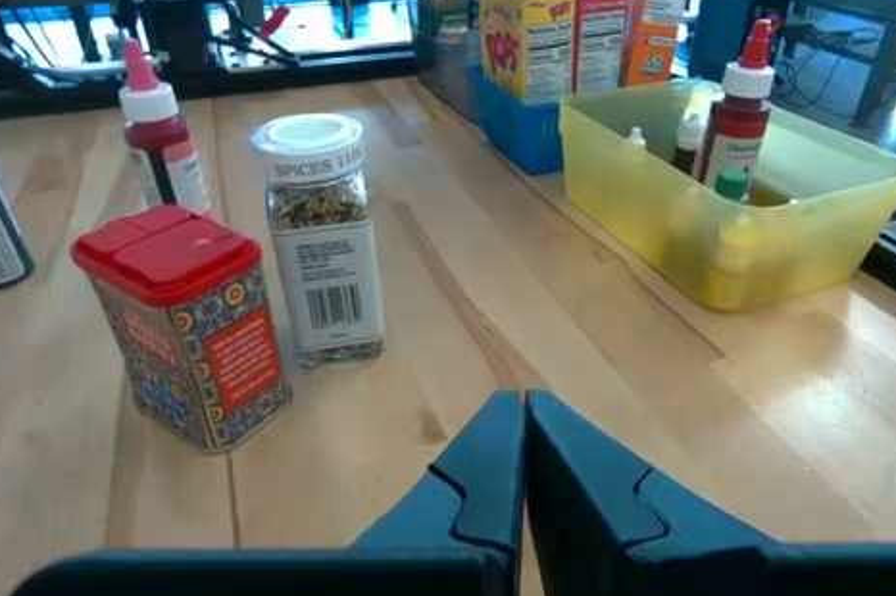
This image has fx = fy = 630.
Query: Would it be wrong to say the spice jar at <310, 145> is in the left half of the picture?
Result: no
Query: Would you be wrong to say the yellow plastic tray at <741, 254> is in neither the centre nor the right of the picture?
Result: yes
Query: For the yellow plastic tray at <741, 254> to come late in a sideways sweep across the picture, which side should the sweep start on, left or right?
Result: left
